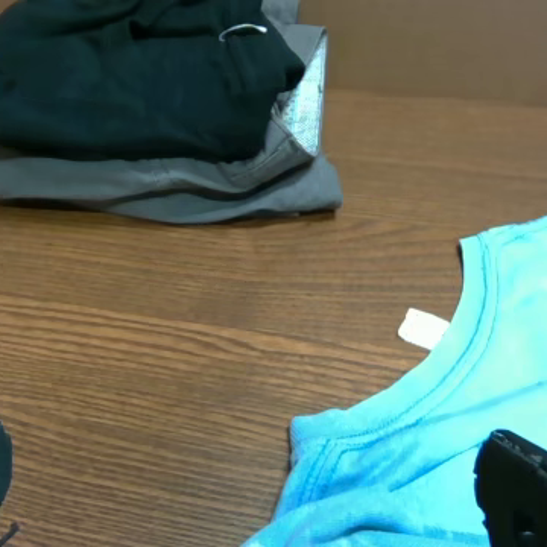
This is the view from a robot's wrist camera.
If the camera panned right, would the fabric at 105,78's distance from the centre of the view grow?
1: no 2: yes

2

To group a napkin with the small white tag at 423,327, which side of the photo, right or left, should it be placed on?
1: right 2: left

1

